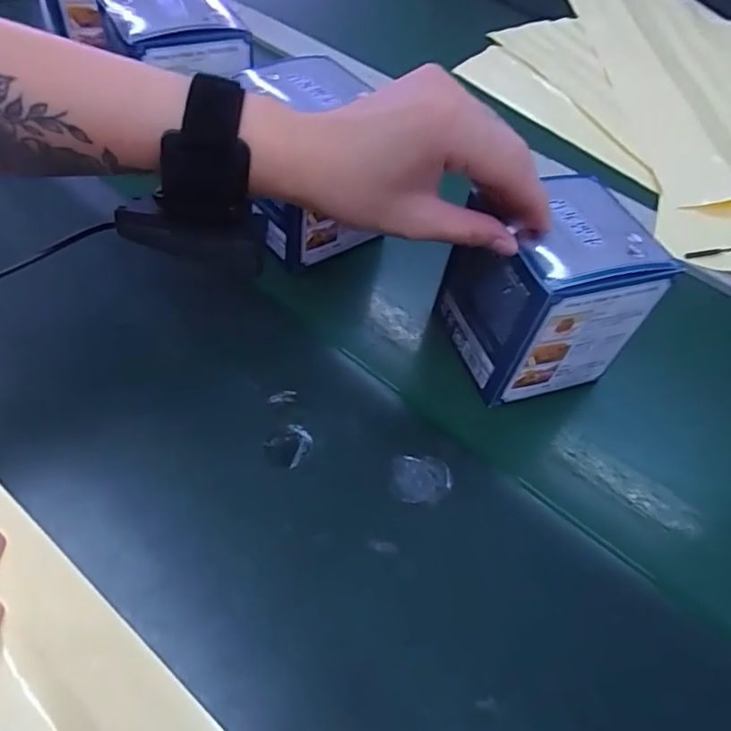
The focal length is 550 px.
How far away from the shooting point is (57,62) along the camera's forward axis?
206mm

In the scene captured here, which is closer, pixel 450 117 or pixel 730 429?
pixel 450 117

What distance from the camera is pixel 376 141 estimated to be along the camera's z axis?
218mm

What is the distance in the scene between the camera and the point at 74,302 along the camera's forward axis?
1.165ft

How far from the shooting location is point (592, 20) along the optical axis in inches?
25.50

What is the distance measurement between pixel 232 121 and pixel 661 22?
69.0cm

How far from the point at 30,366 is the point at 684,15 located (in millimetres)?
826

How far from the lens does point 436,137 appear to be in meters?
0.211

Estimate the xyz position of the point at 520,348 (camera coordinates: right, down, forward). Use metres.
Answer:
(0.077, -0.009, 0.276)

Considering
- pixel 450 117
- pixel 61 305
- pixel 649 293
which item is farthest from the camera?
pixel 61 305

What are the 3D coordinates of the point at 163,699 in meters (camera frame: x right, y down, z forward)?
(-0.072, 0.119, 0.196)

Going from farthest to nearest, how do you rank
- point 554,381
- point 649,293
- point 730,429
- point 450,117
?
point 730,429, point 554,381, point 649,293, point 450,117

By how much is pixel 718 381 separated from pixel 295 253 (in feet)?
1.958

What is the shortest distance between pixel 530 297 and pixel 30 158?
8.63 inches

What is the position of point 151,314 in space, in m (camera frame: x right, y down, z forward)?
(-0.145, -0.034, 0.374)

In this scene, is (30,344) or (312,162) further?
(30,344)

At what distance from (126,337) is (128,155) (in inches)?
7.11

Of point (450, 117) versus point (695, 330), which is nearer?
point (450, 117)

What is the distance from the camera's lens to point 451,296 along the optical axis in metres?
0.329

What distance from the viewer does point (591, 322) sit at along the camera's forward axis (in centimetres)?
27.4

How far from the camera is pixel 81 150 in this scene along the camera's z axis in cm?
21.6

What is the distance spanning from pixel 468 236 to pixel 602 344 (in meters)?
0.103

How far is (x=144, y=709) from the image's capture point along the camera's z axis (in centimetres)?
19.6
